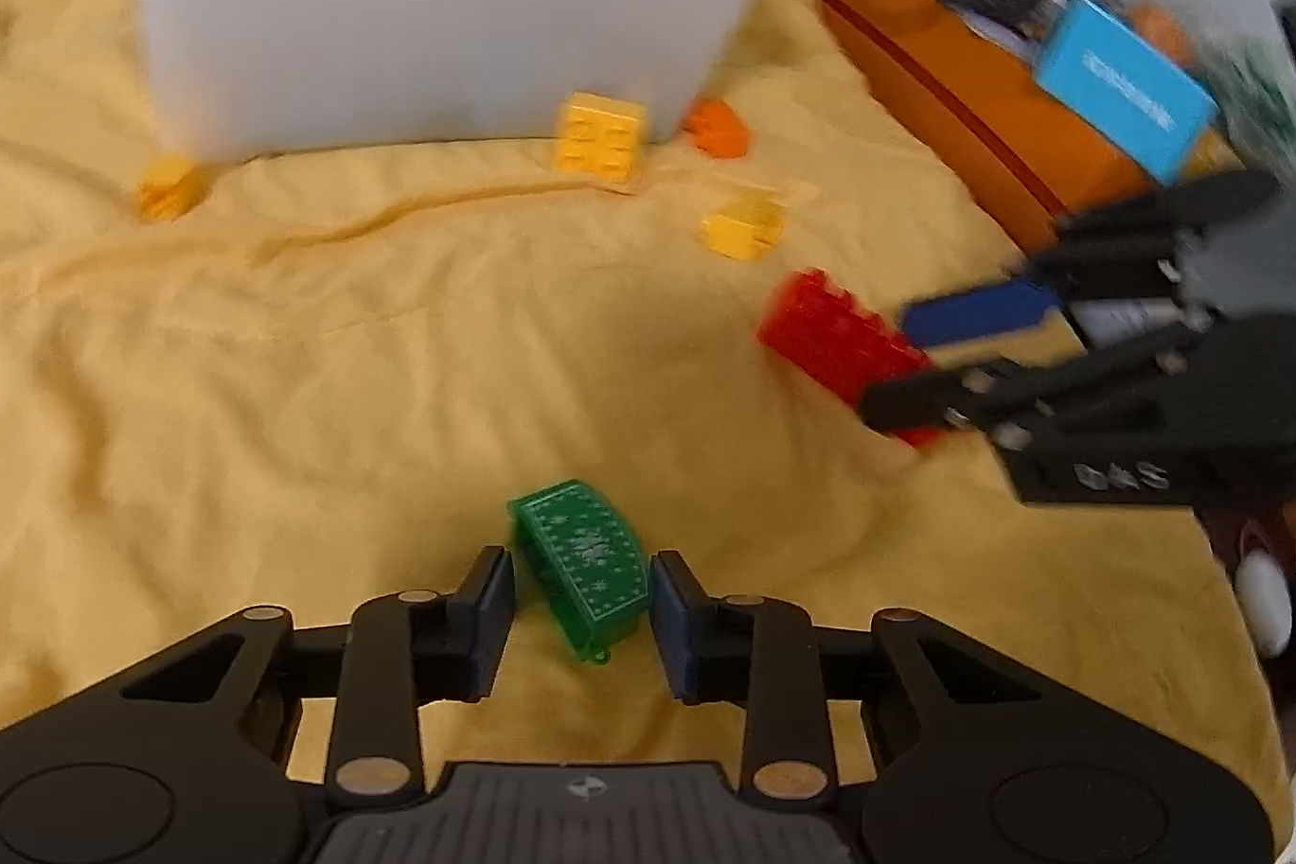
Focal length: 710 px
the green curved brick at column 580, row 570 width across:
25 millimeters
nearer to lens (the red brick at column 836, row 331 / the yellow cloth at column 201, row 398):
the yellow cloth
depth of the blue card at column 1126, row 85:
261 millimeters
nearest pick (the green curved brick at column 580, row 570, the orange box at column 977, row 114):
the green curved brick
